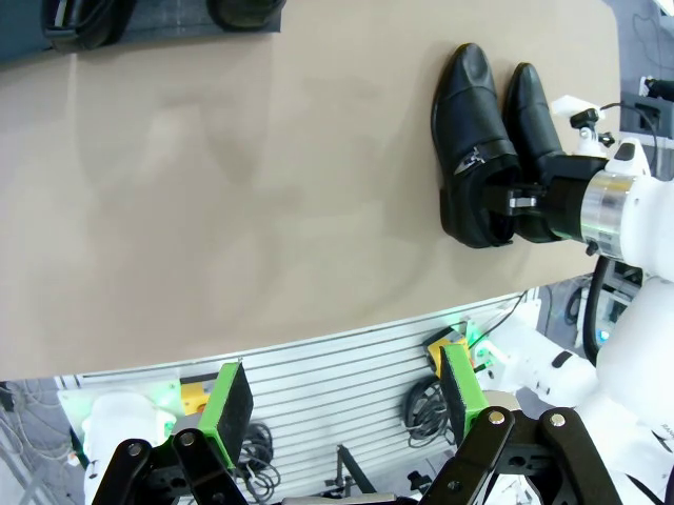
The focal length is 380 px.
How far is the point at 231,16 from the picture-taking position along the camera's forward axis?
0.845ft

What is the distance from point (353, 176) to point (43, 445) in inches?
73.68

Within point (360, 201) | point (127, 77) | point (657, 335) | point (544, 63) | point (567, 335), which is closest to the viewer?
point (657, 335)

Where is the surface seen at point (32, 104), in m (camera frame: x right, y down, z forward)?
(-0.336, -0.169, 0.295)

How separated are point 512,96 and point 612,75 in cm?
35.8

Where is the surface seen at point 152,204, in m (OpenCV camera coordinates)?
(-0.207, -0.060, 0.386)

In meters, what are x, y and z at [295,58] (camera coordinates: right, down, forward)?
(-0.049, -0.226, 0.390)

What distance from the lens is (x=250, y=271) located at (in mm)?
452

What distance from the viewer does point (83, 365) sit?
40.5 centimetres

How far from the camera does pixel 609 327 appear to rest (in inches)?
86.06

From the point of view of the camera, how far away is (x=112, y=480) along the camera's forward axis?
76mm

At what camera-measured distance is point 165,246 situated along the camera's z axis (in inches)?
15.98

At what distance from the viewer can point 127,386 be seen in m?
0.568

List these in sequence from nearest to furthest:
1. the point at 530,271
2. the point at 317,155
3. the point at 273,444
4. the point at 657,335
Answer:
the point at 657,335 → the point at 317,155 → the point at 530,271 → the point at 273,444

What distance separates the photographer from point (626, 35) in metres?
1.739

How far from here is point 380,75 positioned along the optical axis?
430mm

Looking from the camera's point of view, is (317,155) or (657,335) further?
(317,155)

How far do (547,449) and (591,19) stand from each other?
808 millimetres

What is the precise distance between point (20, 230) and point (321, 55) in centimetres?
40.9

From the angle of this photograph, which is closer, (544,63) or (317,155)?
(317,155)

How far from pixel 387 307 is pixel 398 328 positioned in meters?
0.213

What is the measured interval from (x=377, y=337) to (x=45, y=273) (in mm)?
575

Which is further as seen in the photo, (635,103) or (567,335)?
(567,335)
